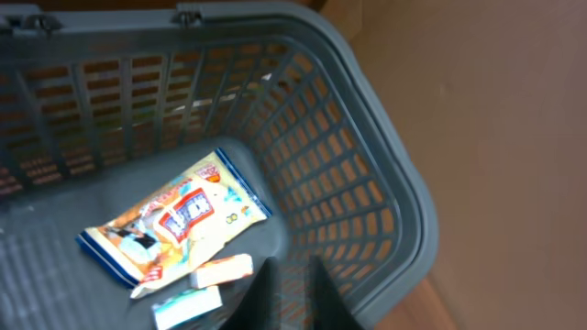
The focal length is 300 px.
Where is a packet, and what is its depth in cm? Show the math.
Pixel: (168, 235)
Edge pixels: (107, 269), (247, 184)
Apparent span = √((247 − 107)² + (269 − 184)²) = 164 px
Real span ≈ 20.5 cm
Distance from the camera = focal length × real span ÷ apparent span = 300 × 20.5 ÷ 164 = 37.5 cm
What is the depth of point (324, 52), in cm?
32.7
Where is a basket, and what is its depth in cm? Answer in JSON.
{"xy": [138, 88], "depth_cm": 28.5}
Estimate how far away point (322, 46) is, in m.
0.32
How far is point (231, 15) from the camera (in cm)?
25.5
